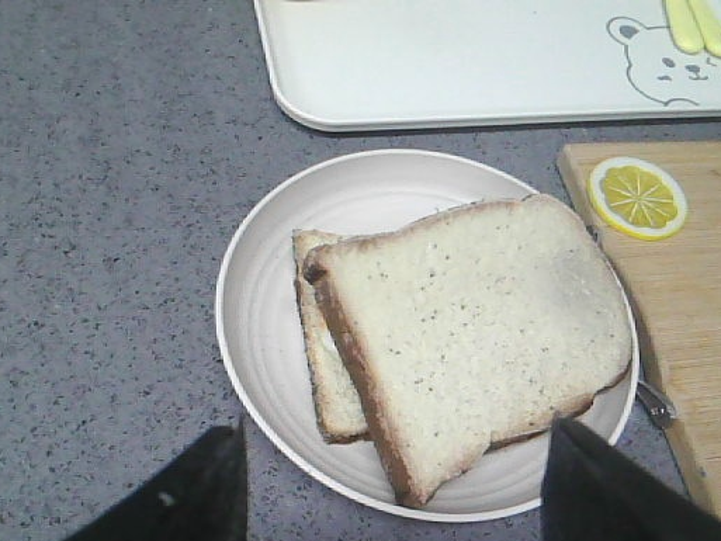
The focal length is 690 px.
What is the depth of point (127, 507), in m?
0.084
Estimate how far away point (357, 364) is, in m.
0.279
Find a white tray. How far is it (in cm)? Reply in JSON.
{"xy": [353, 63], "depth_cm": 44.2}
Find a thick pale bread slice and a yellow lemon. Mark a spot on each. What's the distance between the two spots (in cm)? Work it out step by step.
Thick pale bread slice: pixel (478, 319), depth ≈ 30.1 cm
Yellow lemon: pixel (637, 197), depth ≈ 39.5 cm
Difference in the image plane ≈ 12.3 cm
Depth difference = 39.5 - 30.1 = 9.4 cm
Total distance = √(difference in the image plane² + depth difference²) = √(12.3² + 9.4²) = 15.5 cm
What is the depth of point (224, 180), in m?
0.373
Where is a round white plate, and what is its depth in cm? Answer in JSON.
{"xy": [361, 193], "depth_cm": 37.1}
